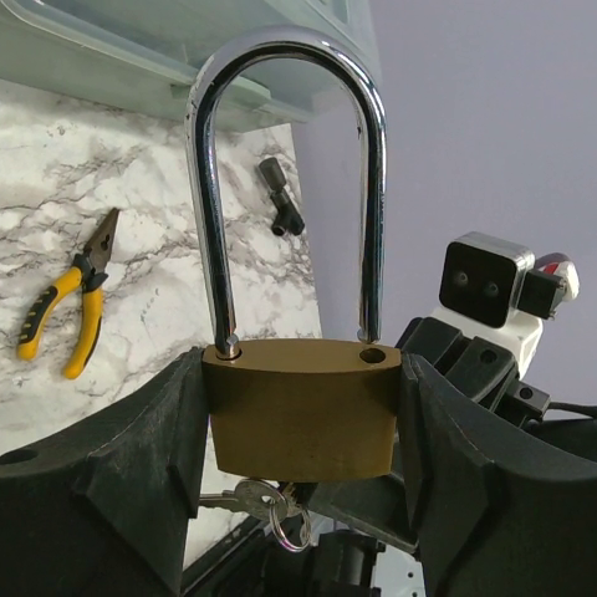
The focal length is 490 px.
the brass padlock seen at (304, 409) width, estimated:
4.5cm
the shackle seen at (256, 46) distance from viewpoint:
9.9cm
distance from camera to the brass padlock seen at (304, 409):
13.2cm
